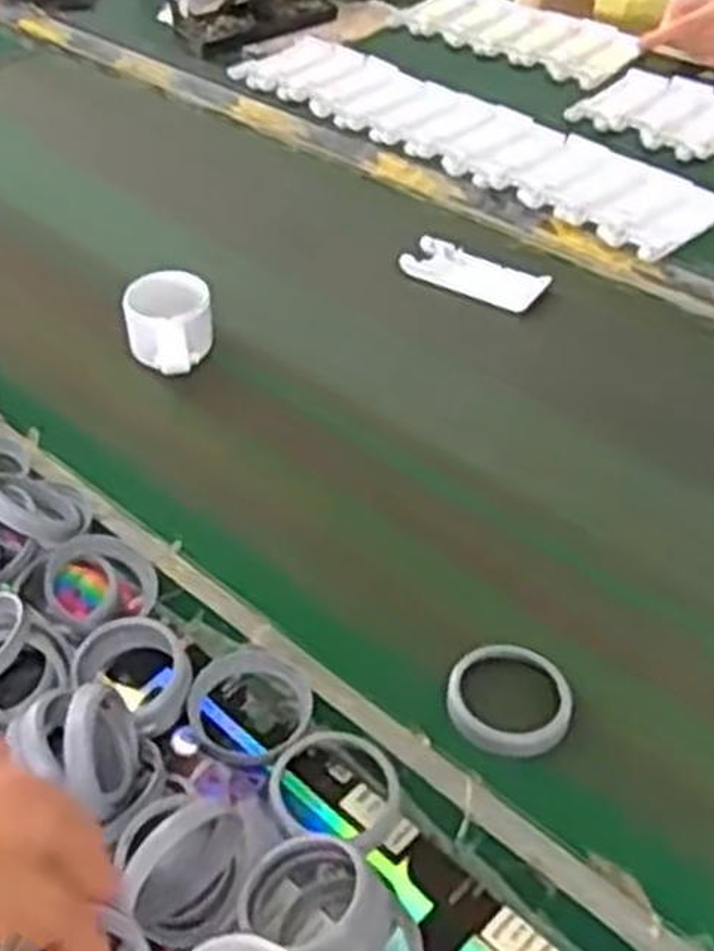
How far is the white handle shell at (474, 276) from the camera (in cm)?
85.9
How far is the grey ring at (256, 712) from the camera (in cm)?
55.8
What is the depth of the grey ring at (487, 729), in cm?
58.0
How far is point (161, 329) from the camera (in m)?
0.772
